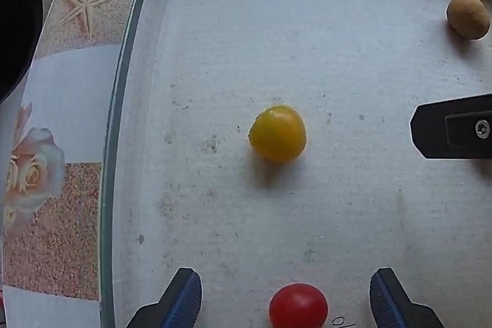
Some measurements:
Determine the distance from the red tomato at (x=298, y=308) to the brown fruit at (x=468, y=18). (in m)
0.164
Guess how far the brown fruit at (x=468, y=18) is from the lens. (in m)
0.143
Let's figure out how wide the yellow tomato at (x=277, y=135) is. (in m)
0.021
